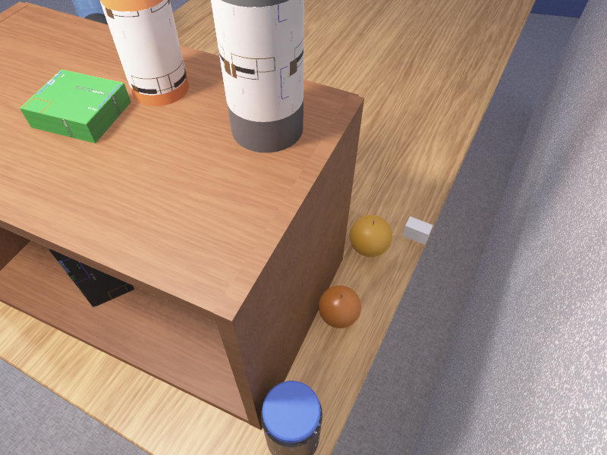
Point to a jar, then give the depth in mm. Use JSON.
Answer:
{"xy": [291, 419], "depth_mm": 508}

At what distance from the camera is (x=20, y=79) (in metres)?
0.54

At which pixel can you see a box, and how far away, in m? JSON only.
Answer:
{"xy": [77, 105], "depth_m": 0.470}

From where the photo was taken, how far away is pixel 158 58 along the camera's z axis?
0.47 meters

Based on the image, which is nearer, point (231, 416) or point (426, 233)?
point (231, 416)

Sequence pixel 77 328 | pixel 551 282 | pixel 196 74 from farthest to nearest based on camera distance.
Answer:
pixel 77 328 > pixel 551 282 > pixel 196 74

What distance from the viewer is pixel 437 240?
169.0cm

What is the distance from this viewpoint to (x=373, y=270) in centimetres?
77.4

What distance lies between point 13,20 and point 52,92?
230mm

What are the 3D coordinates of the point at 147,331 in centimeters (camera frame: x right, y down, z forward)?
(-23.2, 15.4, 68.9)

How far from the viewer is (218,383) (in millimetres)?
643

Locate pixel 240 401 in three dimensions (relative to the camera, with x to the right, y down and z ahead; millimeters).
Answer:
(-86, 236, 628)

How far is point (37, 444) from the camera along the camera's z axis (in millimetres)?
1270

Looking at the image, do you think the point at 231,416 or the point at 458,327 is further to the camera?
the point at 458,327

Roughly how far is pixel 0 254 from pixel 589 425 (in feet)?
2.64

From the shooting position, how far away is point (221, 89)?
530 mm

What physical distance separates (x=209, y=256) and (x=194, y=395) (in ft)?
1.08

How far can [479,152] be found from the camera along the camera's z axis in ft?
6.46

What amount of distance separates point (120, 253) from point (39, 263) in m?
0.46
